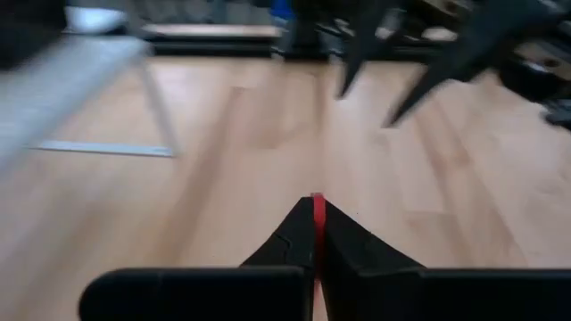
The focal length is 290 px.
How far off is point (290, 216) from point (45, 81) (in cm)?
22.6

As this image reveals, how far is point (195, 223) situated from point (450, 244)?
0.237m

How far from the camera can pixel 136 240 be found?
0.267 meters

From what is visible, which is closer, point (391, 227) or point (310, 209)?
point (310, 209)

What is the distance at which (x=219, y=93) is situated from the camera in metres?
0.465

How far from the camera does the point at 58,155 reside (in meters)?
0.360

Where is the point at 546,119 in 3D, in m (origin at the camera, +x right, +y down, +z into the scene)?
(0.357, -0.060, 0.394)

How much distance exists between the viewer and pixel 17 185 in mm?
322

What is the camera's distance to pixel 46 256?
256 millimetres

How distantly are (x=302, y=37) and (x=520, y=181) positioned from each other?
0.406 meters

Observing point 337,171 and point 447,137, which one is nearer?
point 337,171

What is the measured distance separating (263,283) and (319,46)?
559 mm

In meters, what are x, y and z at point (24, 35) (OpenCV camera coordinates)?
(-0.201, -0.098, 0.219)

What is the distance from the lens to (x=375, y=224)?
0.905 ft

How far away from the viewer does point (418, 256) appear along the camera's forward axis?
0.251 metres

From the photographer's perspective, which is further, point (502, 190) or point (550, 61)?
point (502, 190)

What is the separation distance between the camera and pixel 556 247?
0.834 ft
